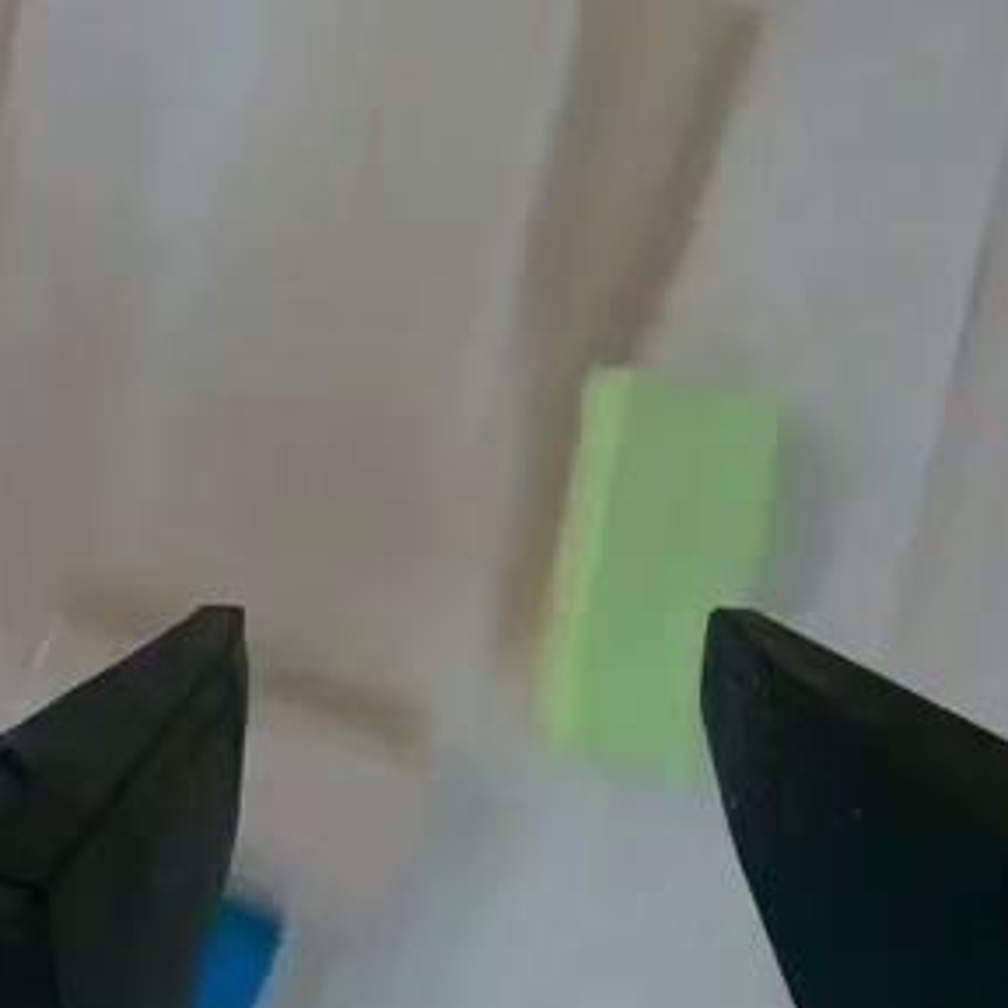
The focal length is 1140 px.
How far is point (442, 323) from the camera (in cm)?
18.2
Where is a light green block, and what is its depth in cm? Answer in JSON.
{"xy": [663, 561], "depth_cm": 19.3}
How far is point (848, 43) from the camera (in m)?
0.193
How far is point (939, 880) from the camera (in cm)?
7.0
